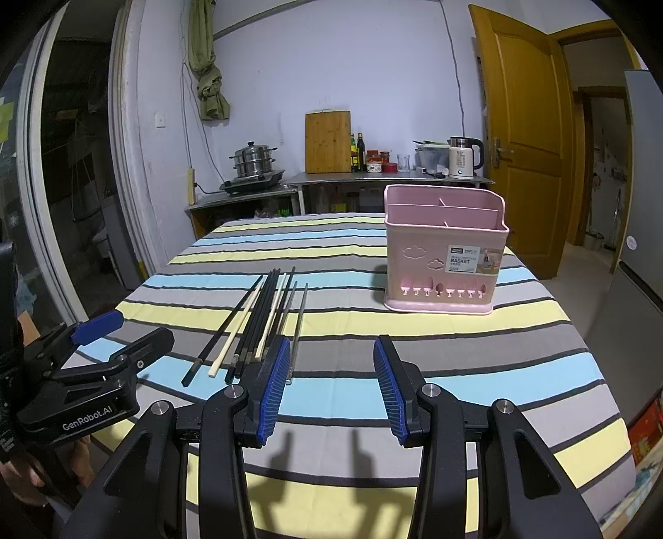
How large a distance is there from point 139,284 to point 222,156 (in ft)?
4.11

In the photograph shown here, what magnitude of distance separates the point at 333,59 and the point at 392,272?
1806 mm

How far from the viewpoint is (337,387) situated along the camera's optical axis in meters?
0.21

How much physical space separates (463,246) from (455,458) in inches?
9.74

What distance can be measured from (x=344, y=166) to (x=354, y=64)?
0.79 metres

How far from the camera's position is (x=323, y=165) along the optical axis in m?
1.61

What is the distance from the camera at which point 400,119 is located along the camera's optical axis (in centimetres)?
144.8

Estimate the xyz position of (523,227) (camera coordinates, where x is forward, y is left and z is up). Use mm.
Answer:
(1344, -1332, 347)

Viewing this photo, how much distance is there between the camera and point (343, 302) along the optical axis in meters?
0.34

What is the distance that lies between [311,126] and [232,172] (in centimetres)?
69.0

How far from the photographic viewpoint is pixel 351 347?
0.854 ft

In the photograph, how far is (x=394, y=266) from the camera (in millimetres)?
291

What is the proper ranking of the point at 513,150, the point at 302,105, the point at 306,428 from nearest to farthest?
the point at 306,428
the point at 513,150
the point at 302,105

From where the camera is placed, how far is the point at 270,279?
1.346 ft

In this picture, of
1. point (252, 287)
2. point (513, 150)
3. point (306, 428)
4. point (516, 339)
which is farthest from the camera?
point (513, 150)

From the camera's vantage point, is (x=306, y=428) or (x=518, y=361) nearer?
(x=306, y=428)

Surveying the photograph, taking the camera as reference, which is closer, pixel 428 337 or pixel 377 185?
pixel 428 337

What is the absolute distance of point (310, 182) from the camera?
4.294 ft

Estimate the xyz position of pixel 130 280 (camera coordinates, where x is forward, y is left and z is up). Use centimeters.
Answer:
(174.9, 175.2, -2.7)

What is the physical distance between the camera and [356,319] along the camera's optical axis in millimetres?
301

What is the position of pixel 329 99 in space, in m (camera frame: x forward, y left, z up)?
(1.444, -0.004, 1.223)

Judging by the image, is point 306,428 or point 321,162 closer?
point 306,428

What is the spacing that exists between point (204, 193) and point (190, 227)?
0.28m
